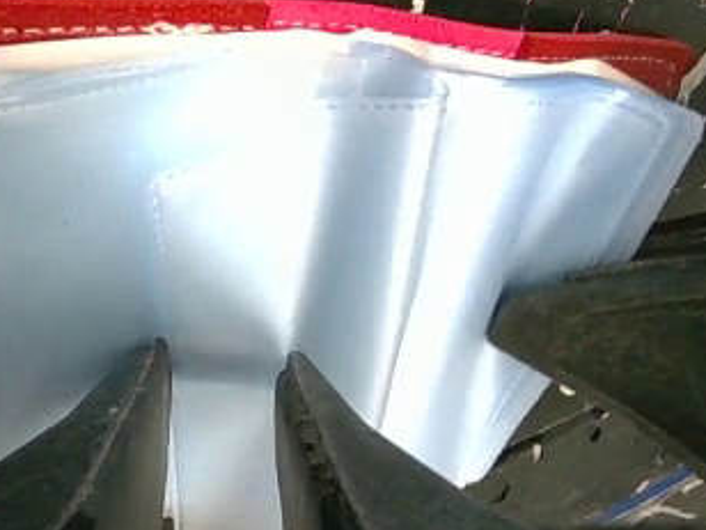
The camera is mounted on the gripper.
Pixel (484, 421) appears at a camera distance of 19.6 cm.
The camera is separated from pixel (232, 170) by 12.5 cm.
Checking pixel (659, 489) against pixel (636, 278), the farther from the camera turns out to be pixel (659, 489).
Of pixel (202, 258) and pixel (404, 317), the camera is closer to pixel (202, 258).
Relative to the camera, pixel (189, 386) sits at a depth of 14.5 cm.
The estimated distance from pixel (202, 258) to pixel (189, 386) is 2.6 cm.
